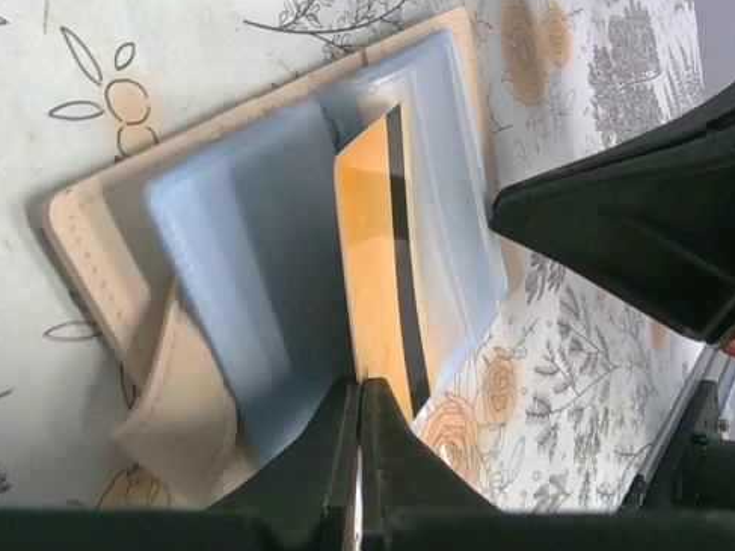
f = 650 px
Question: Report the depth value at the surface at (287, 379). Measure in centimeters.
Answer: About 14.2cm

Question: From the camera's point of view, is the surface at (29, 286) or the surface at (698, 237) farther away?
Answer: The surface at (698, 237)

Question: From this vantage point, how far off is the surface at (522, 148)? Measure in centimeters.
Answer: About 27.2cm

